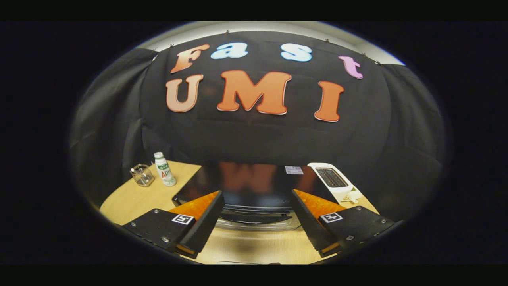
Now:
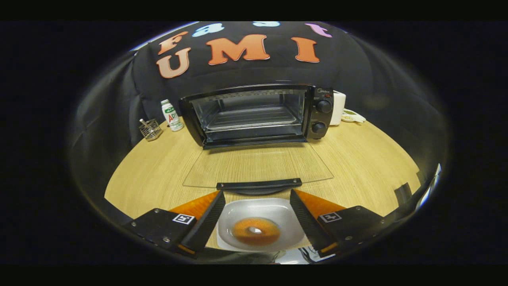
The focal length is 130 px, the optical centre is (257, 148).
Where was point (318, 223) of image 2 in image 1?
on the gripper
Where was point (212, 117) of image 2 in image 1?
hidden
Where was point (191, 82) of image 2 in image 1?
[194, 125]
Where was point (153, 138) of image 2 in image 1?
[144, 185]
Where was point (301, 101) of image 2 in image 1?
hidden
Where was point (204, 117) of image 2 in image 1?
hidden
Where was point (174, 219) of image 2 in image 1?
on the gripper
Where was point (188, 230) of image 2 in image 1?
on the gripper
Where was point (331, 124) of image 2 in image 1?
hidden
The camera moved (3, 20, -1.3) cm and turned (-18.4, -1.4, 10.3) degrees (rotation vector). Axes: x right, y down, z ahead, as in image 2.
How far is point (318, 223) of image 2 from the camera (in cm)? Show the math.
In image 1: it moves with the camera, so can't triangulate
Depth by eye ≈ 6.9 cm
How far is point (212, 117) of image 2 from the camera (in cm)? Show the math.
In image 1: hidden, so can't triangulate
Depth by eye ≈ 39.2 cm
